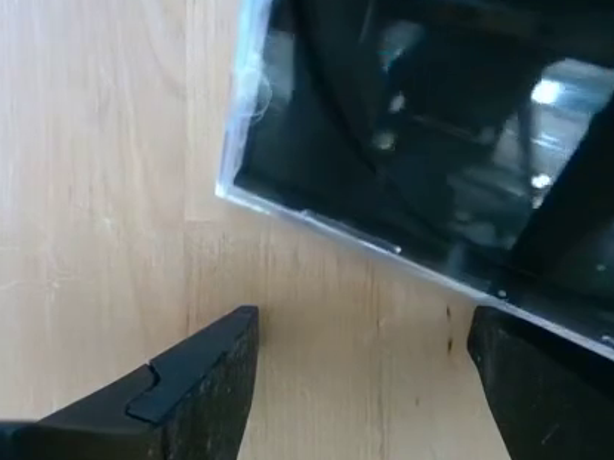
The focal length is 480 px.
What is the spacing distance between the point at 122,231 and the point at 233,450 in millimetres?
54

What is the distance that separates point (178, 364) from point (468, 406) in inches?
2.71

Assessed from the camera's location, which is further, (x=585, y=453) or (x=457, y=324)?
(x=457, y=324)

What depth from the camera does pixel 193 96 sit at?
0.350 feet

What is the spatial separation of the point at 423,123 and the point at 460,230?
0.081 feet

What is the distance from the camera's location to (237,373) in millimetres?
88

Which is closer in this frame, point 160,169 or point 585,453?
point 585,453

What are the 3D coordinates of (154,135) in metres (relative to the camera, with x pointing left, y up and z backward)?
(0.034, 0.021, -0.107)

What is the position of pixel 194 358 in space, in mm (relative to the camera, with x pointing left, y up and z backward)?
(18, -21, -77)

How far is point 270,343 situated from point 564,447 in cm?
6.1

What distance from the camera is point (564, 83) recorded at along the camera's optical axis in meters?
0.101

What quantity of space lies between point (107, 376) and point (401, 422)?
0.069 metres

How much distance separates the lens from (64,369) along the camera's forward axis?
110 mm

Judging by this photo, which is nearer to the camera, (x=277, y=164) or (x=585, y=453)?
(x=585, y=453)

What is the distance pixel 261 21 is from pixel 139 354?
7.9cm

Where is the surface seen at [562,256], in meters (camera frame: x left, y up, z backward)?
(-0.055, -0.006, -0.103)

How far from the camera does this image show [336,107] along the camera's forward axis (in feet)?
0.343

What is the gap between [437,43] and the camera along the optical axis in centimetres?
10.2

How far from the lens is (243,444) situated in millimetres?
110

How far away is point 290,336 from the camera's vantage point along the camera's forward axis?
108mm

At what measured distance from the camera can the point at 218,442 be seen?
0.078m
